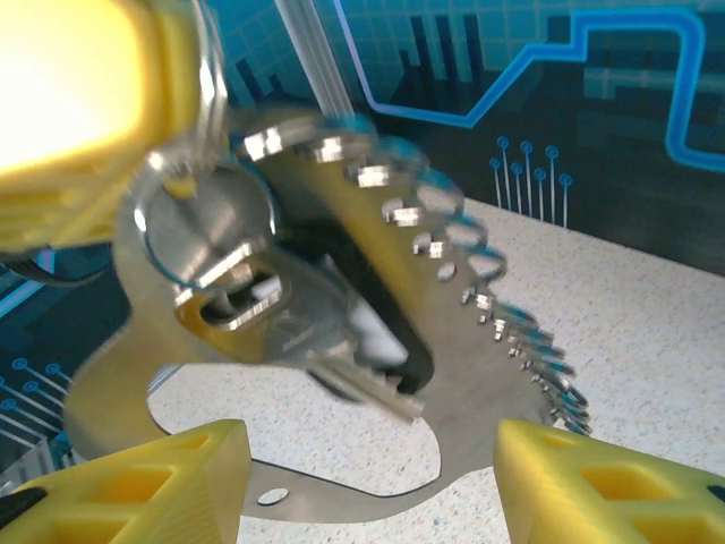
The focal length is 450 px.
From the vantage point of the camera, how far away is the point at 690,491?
6.1 centimetres

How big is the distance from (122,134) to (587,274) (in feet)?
2.013

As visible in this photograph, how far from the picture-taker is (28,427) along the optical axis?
68.3 cm

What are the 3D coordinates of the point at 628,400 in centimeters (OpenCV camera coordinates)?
(27.4, 12.9, 45.7)

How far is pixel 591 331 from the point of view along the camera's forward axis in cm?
52.0

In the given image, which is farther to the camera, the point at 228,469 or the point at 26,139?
the point at 228,469

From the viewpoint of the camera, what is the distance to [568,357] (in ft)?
1.670

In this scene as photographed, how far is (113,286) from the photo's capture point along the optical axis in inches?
27.23

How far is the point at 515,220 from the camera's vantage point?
68.3 centimetres

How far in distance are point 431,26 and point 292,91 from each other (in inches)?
11.32

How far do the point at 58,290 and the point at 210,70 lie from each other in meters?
0.721

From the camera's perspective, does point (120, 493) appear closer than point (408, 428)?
Yes

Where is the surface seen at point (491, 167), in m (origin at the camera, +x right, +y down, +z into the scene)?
(0.191, -0.165, 0.667)

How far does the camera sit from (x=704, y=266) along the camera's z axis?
52.3 centimetres

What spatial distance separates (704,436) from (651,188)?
268 mm

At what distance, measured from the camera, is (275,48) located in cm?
71.8

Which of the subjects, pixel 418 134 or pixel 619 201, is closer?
pixel 619 201

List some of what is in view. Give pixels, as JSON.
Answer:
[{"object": "broad grey curved band", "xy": [114, 387]}, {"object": "keyring", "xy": [213, 269]}, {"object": "key", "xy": [255, 312]}]
